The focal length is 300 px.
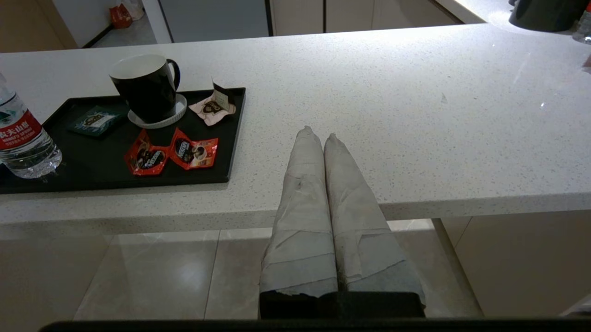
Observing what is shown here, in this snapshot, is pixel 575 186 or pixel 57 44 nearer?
pixel 575 186

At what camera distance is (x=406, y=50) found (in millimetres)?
686

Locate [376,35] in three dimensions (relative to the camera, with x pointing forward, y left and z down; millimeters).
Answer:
(766, -206, -343)

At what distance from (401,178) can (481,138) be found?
0.532ft

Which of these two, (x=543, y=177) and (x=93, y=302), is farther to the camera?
(x=93, y=302)

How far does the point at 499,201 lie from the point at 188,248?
1.257 m

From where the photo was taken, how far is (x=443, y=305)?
3.668ft

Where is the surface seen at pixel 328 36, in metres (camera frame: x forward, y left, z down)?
(0.777, -0.085, -0.344)

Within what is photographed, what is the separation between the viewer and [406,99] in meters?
0.537

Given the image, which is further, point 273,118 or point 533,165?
point 273,118

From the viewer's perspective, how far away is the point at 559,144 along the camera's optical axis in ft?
1.422

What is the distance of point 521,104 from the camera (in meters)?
0.510

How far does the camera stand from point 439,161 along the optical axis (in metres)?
0.419

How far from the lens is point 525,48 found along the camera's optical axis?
668 mm

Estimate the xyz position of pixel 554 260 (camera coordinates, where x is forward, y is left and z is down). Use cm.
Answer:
(72.0, -63.2, 22.7)

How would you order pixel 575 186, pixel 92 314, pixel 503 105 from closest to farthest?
1. pixel 575 186
2. pixel 503 105
3. pixel 92 314

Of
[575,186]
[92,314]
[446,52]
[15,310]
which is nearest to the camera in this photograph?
[575,186]

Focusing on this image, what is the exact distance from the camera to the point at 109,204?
0.395 meters

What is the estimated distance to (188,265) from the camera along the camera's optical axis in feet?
4.207

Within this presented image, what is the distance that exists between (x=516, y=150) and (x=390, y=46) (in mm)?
397

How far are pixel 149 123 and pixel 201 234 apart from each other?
96.6cm

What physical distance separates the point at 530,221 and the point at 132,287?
4.680ft

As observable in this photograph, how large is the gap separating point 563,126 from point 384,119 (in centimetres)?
27.6
